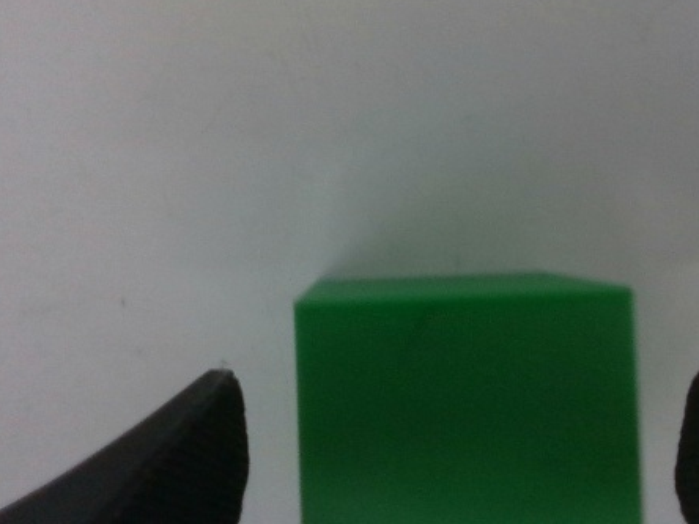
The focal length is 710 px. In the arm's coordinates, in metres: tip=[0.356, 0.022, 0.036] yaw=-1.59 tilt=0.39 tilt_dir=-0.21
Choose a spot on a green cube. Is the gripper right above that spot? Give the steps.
Green cube: pixel (466, 372)
Where the gripper would land: (463, 429)
Gap right in the picture: about -0.001 m
Gap up in the picture: about 0.011 m
Picture right, in the arm's axes = (cos(yaw), sin(yaw)) = (cos(-1.59), sin(-1.59)) = (-0.019, -1.000)
Picture up, in the arm's axes = (-sin(yaw), cos(yaw)) = (1.000, -0.019)
Move = gap right * picture right + gap up * picture up = -0.001 * (-0.019, -1.000) + 0.011 * (1.000, -0.019) = (0.011, 0.001) m
New position = tip + move = (0.356, 0.022) + (0.011, 0.001) = (0.367, 0.023) m
Length of the move = sqrt(0.011^2 + 0.001^2) = 0.011 m
Lined up (within 0.02 m)? 0.011 < 0.02, so yes
